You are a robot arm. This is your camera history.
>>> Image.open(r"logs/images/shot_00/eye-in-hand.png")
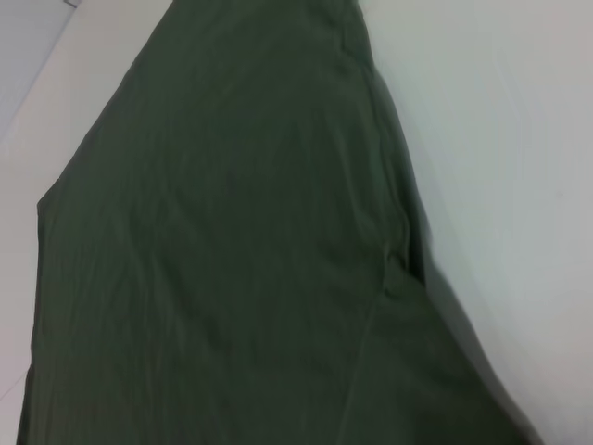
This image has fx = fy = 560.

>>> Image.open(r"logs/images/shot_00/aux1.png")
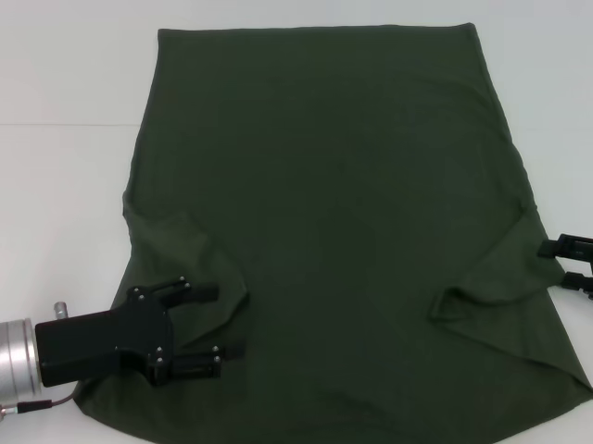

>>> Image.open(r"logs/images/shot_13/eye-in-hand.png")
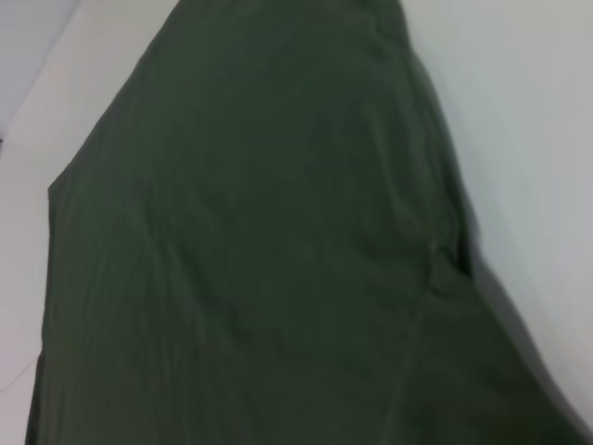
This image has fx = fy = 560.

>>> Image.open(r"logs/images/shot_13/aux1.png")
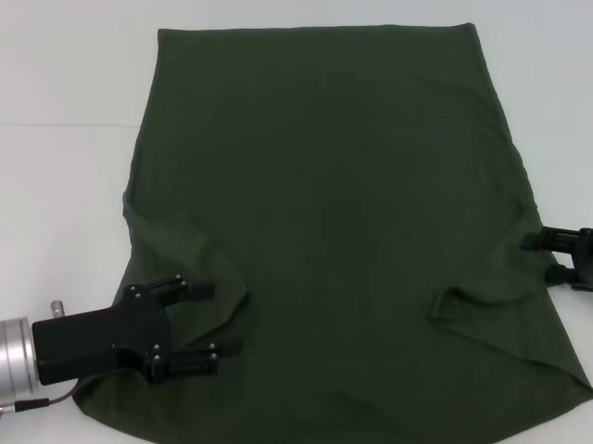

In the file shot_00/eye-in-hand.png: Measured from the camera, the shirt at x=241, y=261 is 14.0 inches away.
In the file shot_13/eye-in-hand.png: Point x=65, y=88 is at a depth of 33.4 inches.
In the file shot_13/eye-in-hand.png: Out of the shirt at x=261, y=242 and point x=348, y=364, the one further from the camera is the shirt at x=261, y=242.
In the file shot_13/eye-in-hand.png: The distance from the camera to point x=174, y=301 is 16.3 inches.
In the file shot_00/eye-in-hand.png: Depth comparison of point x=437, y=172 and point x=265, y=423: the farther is point x=265, y=423.
